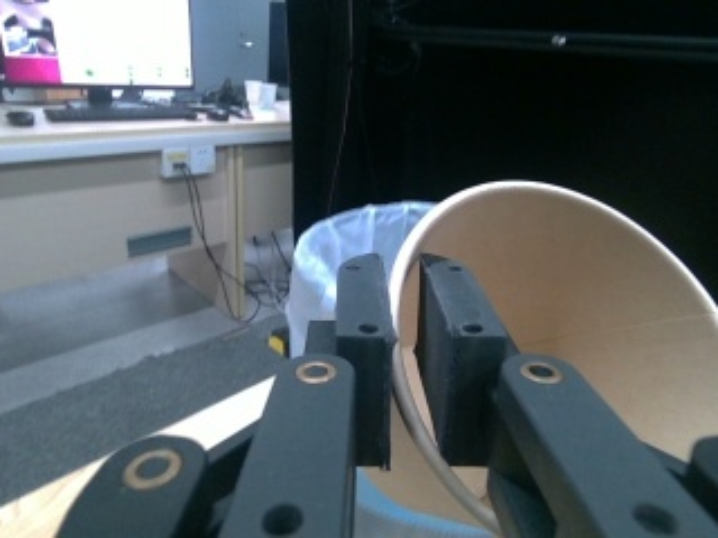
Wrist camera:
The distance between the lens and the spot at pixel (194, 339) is 1.73 m.
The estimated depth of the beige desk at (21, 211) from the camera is 1.25 m.
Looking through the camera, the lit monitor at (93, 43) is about 1.54 m away.
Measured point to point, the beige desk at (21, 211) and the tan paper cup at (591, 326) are 1.46 m apart.
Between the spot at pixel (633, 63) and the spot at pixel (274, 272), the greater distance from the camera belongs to the spot at pixel (274, 272).
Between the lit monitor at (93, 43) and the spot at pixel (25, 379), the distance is 1.08 m.
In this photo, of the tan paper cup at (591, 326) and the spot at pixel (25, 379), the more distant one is the spot at pixel (25, 379).
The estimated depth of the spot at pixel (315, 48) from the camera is 1.34 m.
